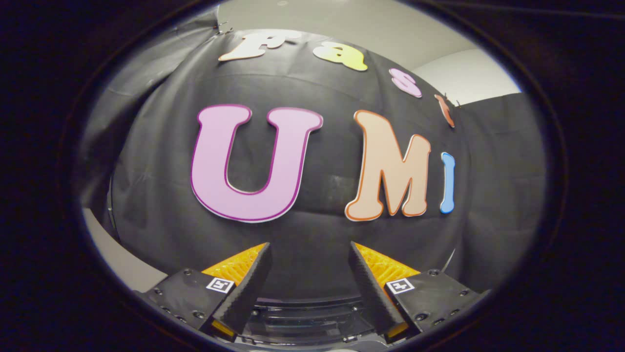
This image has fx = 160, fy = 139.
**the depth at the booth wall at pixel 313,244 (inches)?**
13.6 inches

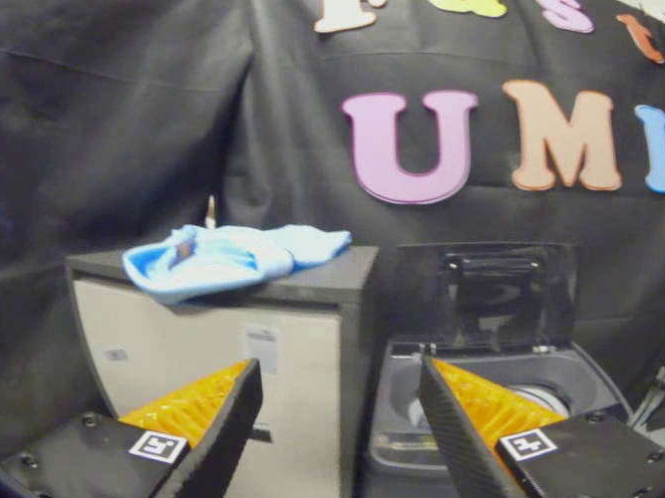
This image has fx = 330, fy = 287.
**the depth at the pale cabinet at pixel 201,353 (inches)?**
11.9 inches

